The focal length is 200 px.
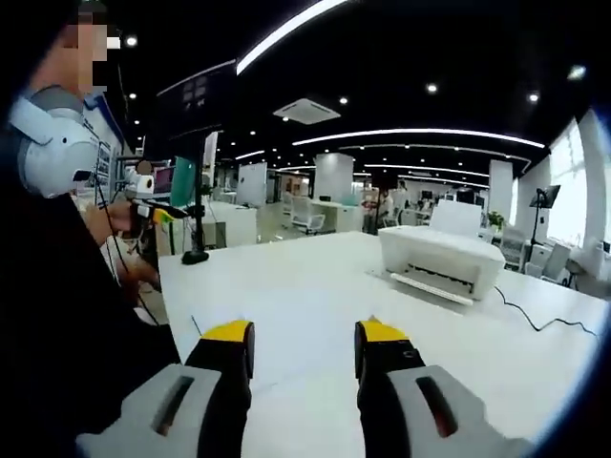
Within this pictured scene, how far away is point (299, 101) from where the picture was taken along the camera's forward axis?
2.704 meters

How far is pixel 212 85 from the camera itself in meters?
0.666

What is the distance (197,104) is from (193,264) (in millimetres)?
742

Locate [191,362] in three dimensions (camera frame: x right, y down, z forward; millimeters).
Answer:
(-47, 54, 60)

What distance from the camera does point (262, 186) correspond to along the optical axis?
2.650 meters

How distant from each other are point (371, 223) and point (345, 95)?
265.1 centimetres

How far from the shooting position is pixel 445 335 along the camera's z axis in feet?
0.958

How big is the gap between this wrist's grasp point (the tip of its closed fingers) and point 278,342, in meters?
0.220

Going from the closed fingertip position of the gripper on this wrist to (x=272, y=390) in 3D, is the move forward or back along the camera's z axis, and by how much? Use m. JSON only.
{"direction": "forward", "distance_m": 0.069}

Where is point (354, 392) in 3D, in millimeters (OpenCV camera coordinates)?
(66, 212, 196)

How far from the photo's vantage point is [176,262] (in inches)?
22.17

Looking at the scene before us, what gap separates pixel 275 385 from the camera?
8.10 inches

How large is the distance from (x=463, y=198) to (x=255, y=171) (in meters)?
5.331

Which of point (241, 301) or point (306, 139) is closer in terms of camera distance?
point (241, 301)

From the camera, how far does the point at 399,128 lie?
3.467 metres

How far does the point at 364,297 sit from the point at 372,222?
3.934m

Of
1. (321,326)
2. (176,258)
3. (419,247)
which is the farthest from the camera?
(176,258)

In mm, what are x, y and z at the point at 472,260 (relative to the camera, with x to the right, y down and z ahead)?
(438, 75, 386)

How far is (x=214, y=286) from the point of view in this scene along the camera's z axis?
0.459 meters

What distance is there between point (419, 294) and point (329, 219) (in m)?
3.708

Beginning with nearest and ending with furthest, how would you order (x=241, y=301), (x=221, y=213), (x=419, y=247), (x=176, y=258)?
(x=241, y=301) → (x=419, y=247) → (x=176, y=258) → (x=221, y=213)

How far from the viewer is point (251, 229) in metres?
2.289

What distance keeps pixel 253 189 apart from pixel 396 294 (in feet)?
8.666

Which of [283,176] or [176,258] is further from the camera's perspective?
[283,176]

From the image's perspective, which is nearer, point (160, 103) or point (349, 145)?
point (160, 103)

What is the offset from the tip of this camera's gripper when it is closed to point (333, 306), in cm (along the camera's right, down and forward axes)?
(5.3, 11.0, 29.4)

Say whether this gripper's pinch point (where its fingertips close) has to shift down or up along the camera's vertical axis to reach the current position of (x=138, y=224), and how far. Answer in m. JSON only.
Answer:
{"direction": "up", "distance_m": 0.075}
